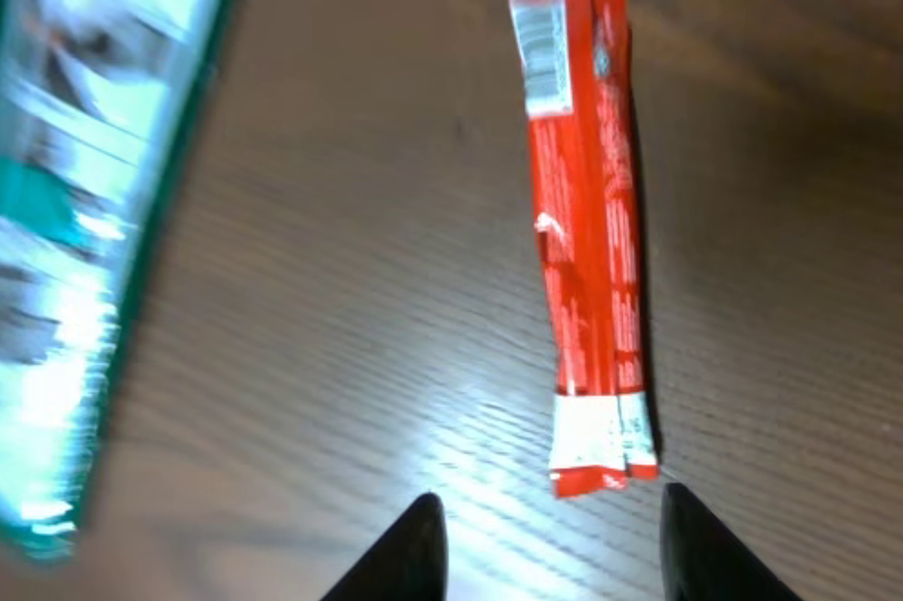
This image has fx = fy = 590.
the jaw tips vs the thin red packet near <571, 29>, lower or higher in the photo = Lower.
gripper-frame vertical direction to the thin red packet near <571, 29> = Up.
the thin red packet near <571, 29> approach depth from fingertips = 11.7 cm.
